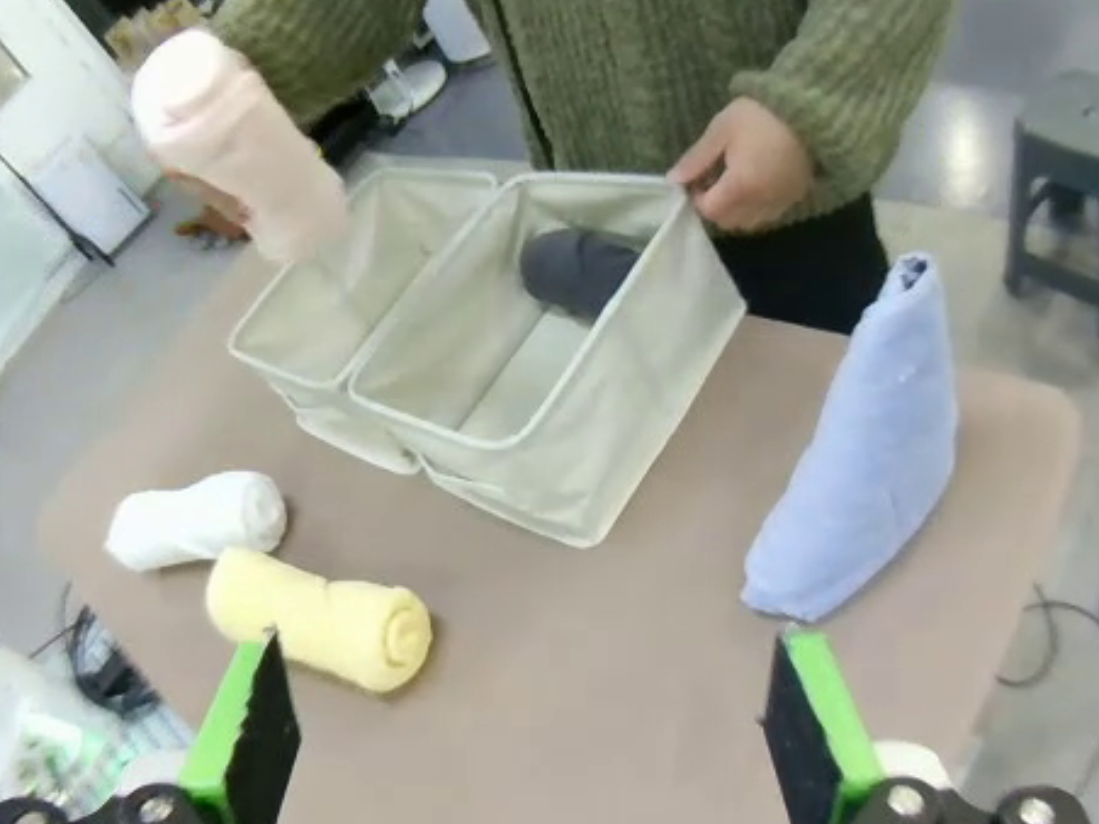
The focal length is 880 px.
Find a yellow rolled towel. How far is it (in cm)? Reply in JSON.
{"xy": [317, 623], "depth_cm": 69.9}
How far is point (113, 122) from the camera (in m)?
4.26
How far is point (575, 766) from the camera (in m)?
0.60
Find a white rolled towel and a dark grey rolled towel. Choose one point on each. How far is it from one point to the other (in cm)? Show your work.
White rolled towel: at (193, 518), depth ≈ 85.5 cm
Dark grey rolled towel: at (577, 263), depth ≈ 80.7 cm
Difference in the image plane ≈ 45.7 cm
Depth difference = 85.5 − 80.7 = 4.8 cm
Total distance = √(difference in the image plane² + depth difference²) = √(45.7² + 4.8²) = 46.0 cm
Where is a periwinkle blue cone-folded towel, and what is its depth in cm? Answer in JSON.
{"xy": [854, 450], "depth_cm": 52.5}
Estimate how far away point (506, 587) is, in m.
0.72
